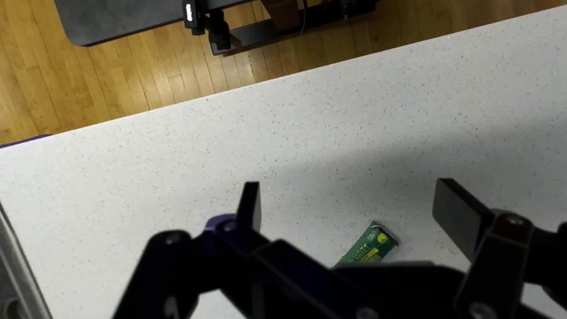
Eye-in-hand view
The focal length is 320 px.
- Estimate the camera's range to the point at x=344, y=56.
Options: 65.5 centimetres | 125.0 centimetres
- 125.0 centimetres
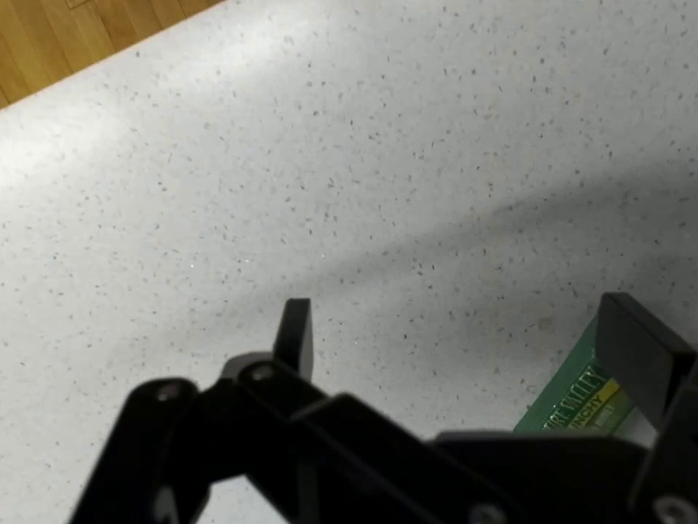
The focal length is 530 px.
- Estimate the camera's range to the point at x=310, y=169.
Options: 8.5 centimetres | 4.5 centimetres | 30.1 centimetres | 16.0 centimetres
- 30.1 centimetres
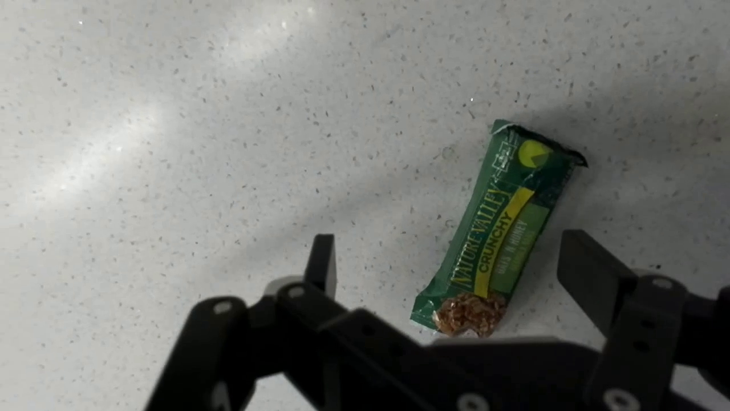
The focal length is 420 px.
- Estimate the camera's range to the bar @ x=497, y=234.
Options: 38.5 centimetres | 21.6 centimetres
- 21.6 centimetres
